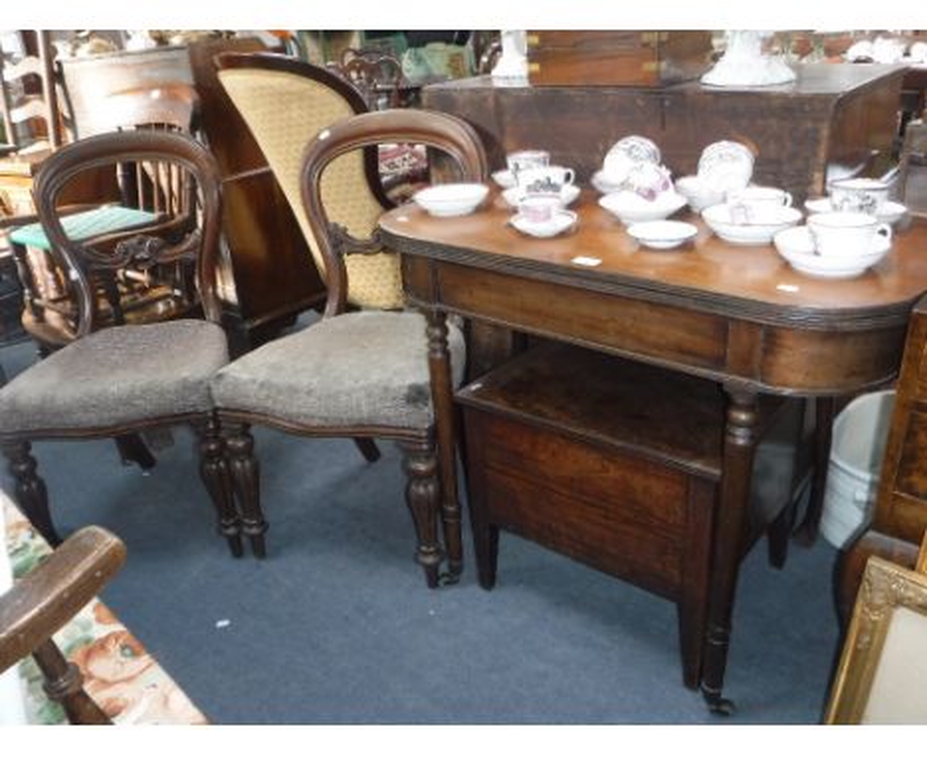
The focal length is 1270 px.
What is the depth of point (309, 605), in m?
2.272
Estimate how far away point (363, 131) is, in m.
2.321
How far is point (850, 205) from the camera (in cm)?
173.7
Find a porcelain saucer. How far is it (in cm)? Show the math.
Pixel: (821, 264)
Opposite edges: (777, 248), (884, 256)
Size in the image = sqrt((884 - 777)**2 + (256 - 248)**2) = 107 px
Physical size ~ 13.8 cm
Depth = focal length * physical size / size in the image = 1270 * 13.8 / 107 = 163.8 cm
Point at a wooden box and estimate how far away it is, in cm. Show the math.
Pixel: (613, 472)
Opposite edges: (458, 397), (787, 532)
Size in the image = sqrt((787 - 458)**2 + (532 - 397)**2) = 356 px
Physical size ~ 55.1 cm
Depth = focal length * physical size / size in the image = 1270 * 55.1 / 356 = 196.6 cm
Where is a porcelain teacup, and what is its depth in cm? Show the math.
Pixel: (844, 232)
Opposite edges: (811, 232), (890, 232)
Size in the image = 890 - 811 = 79 px
Physical size ~ 10.0 cm
Depth = focal length * physical size / size in the image = 1270 * 10.0 / 79 = 160.8 cm
